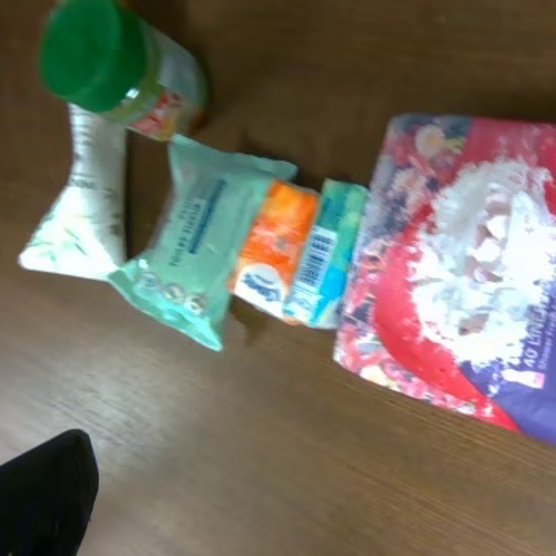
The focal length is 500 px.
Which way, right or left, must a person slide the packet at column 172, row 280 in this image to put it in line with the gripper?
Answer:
right
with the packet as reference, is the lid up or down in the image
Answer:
up
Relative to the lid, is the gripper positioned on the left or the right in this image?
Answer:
right
